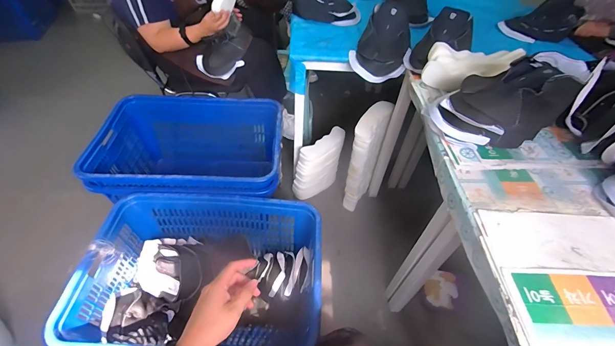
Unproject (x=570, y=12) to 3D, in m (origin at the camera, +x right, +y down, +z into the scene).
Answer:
(1.152, -0.706, 1.297)

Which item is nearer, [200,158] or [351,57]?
[351,57]

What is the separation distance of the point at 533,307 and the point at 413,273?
0.519m

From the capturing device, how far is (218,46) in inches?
52.22

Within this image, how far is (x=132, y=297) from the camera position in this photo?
1.016 meters

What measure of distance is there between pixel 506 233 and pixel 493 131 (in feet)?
0.937

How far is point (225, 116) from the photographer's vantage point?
1542 millimetres

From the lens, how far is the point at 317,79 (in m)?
2.403

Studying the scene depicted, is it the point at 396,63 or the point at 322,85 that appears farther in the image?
the point at 322,85

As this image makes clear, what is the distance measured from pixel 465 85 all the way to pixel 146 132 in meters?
1.415

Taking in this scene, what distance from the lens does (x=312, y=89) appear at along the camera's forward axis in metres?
2.393

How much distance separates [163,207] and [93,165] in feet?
1.108

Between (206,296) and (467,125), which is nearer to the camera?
(206,296)

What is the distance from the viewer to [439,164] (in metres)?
0.800

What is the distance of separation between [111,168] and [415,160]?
4.868ft

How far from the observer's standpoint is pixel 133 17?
1219 mm

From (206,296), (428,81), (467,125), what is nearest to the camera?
(206,296)

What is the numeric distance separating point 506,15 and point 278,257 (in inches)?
62.88

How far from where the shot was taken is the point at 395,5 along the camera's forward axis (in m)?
1.043

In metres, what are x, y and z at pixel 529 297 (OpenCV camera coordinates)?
(0.402, 0.226, 0.536)

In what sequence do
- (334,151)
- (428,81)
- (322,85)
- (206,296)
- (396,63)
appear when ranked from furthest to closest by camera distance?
1. (322,85)
2. (334,151)
3. (396,63)
4. (428,81)
5. (206,296)

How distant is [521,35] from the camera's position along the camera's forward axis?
54.40 inches

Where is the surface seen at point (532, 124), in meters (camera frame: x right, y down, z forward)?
(0.586, -0.127, 0.770)
